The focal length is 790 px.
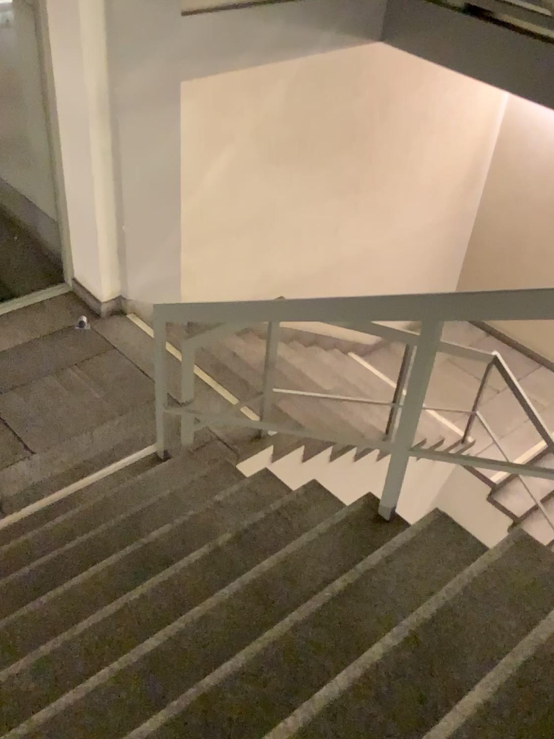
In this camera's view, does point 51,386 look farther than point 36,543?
Yes

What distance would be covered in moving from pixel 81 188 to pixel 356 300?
280 centimetres

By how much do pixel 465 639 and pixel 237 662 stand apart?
65 centimetres

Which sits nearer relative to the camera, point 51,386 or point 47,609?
point 47,609

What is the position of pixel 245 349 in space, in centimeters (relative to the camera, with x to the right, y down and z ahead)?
(-18, -11, 445)

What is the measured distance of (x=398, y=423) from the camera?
2.48 metres

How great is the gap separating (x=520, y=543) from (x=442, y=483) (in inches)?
13.5

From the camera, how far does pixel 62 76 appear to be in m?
4.43

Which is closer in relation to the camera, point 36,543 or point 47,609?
point 47,609

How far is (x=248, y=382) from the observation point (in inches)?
171

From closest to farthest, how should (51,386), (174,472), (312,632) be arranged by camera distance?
(312,632), (174,472), (51,386)

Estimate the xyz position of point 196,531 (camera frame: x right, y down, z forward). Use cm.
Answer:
(-32, 65, 313)

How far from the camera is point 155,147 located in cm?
480

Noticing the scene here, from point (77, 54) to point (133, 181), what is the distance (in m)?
0.80

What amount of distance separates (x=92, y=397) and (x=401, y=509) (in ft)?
8.43

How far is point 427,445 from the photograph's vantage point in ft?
8.39

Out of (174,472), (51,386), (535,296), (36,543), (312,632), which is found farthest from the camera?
(51,386)

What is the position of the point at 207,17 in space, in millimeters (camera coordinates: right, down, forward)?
(-401, -2049, 4664)

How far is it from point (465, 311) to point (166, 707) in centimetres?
136

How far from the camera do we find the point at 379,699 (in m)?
1.93

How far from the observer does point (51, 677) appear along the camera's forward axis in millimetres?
2402

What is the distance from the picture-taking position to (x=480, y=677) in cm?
189

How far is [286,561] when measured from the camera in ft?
8.88
